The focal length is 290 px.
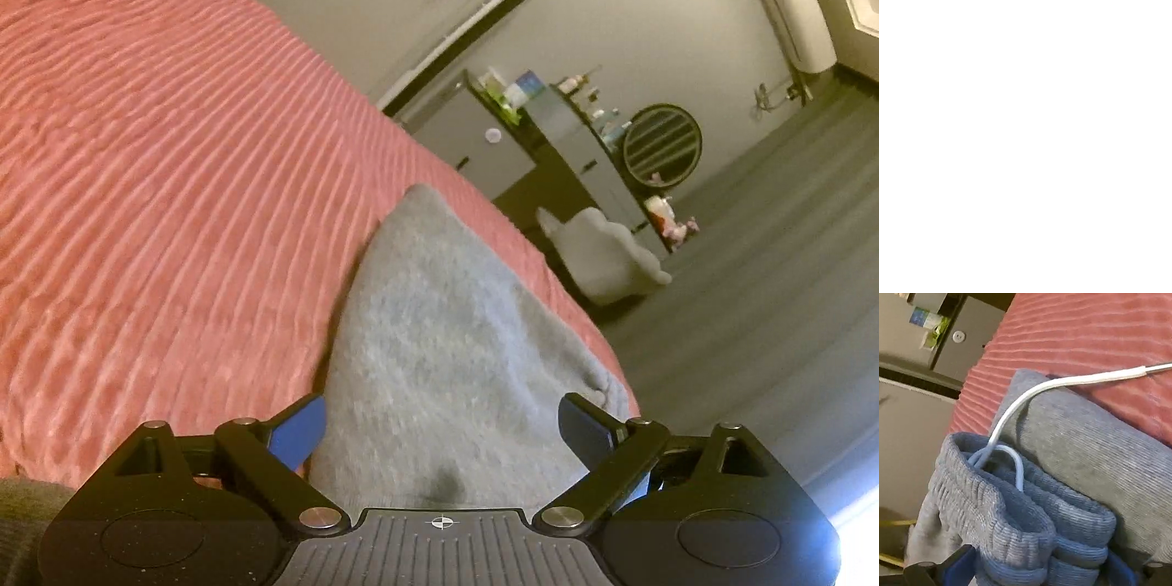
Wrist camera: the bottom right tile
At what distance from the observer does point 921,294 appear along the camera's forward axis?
1218mm

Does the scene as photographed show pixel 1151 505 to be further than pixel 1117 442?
No

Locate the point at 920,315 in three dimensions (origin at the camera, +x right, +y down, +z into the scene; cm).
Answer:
(-61.4, -74.7, 150.6)

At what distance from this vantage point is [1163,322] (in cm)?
18.8

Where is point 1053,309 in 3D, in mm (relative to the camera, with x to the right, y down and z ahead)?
(35, -174, 353)

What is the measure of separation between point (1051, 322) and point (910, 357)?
1542 mm

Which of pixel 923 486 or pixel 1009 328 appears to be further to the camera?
pixel 923 486

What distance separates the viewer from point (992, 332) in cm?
137.2

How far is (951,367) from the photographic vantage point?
54.28 inches

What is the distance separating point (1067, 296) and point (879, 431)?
1833 mm

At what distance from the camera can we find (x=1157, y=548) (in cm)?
10.3

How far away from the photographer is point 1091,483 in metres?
0.15

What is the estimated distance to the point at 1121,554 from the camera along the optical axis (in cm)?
12.2

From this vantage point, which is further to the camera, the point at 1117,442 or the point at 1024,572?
the point at 1117,442

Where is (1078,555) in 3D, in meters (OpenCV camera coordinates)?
(0.023, 0.050, 0.116)

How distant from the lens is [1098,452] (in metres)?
0.15

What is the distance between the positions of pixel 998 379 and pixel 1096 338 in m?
0.20

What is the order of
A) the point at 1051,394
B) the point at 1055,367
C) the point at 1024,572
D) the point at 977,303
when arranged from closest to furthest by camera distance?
the point at 1024,572 < the point at 1051,394 < the point at 1055,367 < the point at 977,303

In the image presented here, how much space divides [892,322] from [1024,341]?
58.96 inches

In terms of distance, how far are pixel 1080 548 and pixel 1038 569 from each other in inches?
0.86

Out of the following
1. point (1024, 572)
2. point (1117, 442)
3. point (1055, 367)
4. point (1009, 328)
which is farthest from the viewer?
point (1009, 328)

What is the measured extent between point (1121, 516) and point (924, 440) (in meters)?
1.98

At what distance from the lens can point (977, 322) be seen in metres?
1.32
